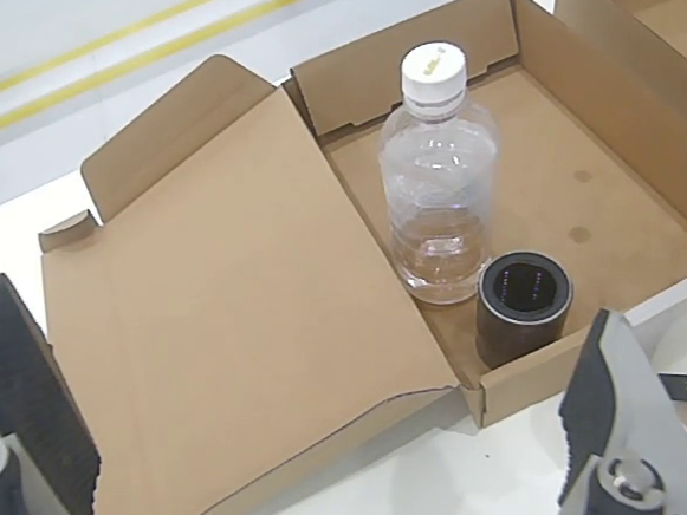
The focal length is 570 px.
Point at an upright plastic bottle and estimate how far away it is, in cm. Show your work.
Location: (438, 191)
Edges: (381, 173), (496, 173)
Span in pixels = 496 - 381 = 115 px
Actual span ≈ 6.2 cm
Depth = focal length · actual span / span in pixels = 570 · 6.2 / 115 = 30.7 cm
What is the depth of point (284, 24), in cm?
211.4
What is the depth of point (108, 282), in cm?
47.3
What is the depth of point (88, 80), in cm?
219.0
